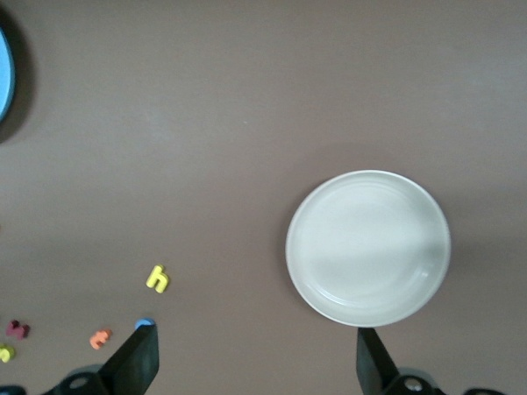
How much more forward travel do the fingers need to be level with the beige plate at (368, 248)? 268 mm
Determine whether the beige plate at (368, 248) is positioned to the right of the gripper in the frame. yep
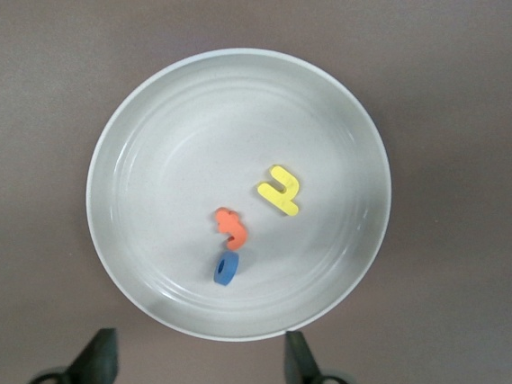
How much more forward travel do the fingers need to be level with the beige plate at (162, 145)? 78 mm
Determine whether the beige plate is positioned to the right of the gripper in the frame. nope
